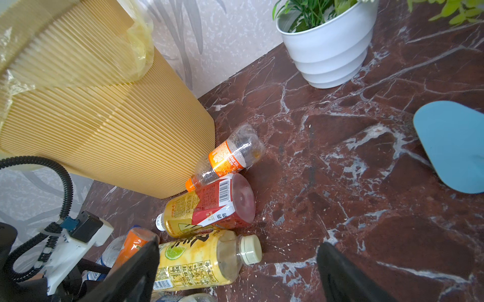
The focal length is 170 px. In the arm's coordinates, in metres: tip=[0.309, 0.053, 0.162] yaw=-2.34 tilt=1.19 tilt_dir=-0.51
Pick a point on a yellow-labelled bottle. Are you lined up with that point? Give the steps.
Yellow-labelled bottle: pixel (202, 260)
Spot straight below the gripper: (305, 269)
Error right in the picture ≈ -0.109 m
Error up in the picture ≈ 0.010 m
Picture right, in the arm's axes = (cos(yaw), sin(yaw)) = (cos(-2.34), sin(-2.34)) = (-0.696, -0.718)
Picture up, in the arm's axes = (-sin(yaw), cos(yaw)) = (0.718, -0.696)
Move = error right · picture right + error up · picture up = -0.109 · (-0.696, -0.718) + 0.010 · (0.718, -0.696) = (0.083, 0.071) m
Target = tip + move = (0.309, 0.053) + (0.083, 0.071) = (0.392, 0.124) m
Length of the move = √(0.083² + 0.071²) = 0.109 m
Lined up (within 0.02 m)? 0.109 ≥ 0.02, so no
